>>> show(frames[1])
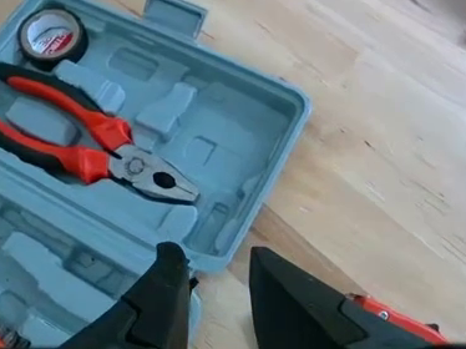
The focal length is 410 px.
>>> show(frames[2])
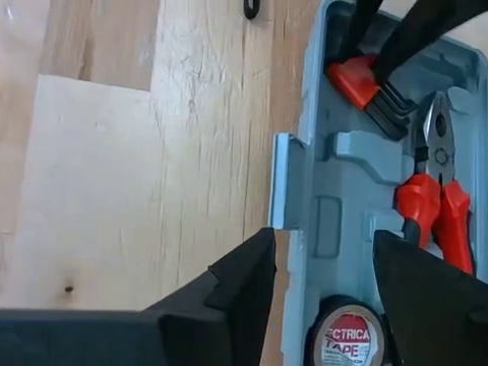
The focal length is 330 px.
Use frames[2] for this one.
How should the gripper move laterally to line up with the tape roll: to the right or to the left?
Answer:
right
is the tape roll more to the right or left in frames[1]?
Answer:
left
